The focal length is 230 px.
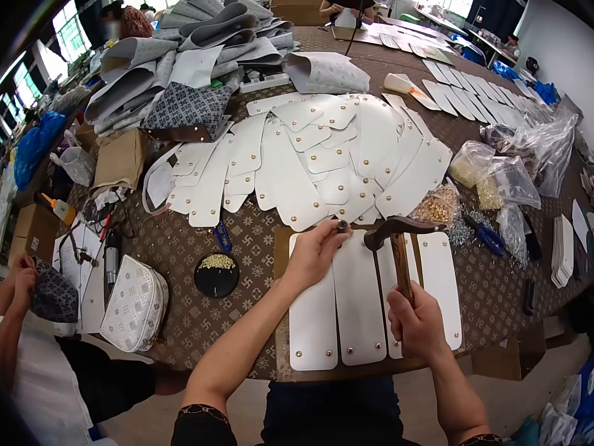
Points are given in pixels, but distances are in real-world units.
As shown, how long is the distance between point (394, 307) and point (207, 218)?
1.402 ft

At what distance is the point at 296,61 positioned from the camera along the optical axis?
73.8 centimetres

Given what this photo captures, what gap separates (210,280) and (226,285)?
38mm

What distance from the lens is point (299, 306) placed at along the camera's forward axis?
1.345ft

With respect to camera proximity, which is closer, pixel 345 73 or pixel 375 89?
pixel 345 73

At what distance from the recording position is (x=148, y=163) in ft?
1.909

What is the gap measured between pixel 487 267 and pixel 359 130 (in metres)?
0.466

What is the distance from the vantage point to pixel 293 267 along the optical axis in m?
0.378

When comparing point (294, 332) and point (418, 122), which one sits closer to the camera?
point (294, 332)

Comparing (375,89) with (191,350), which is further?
(375,89)

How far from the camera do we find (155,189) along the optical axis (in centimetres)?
55.5

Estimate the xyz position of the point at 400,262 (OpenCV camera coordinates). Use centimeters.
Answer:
(14.1, 5.3, 28.6)

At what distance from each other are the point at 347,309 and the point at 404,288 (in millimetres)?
148

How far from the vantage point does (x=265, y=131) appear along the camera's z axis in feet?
1.789

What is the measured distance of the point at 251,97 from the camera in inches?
28.44

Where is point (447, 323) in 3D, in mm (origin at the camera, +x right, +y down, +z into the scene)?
(305, 206, 357)

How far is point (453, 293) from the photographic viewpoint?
0.383m

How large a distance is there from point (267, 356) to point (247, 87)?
0.839 m

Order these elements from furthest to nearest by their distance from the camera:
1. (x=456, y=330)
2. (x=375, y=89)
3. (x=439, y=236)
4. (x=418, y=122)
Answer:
(x=375, y=89) > (x=418, y=122) > (x=439, y=236) > (x=456, y=330)

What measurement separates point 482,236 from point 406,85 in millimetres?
631

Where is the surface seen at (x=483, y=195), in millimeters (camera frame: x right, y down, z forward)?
(544, -88, 502)

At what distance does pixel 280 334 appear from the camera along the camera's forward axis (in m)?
0.388

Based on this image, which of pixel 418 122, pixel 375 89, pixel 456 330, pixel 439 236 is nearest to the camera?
pixel 456 330
